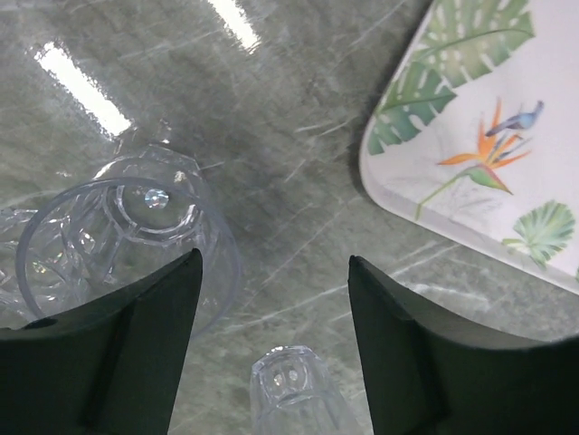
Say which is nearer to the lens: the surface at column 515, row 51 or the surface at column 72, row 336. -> The surface at column 72, row 336
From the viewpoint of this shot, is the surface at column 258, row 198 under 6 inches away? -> No
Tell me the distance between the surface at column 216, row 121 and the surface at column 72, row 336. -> 7 inches
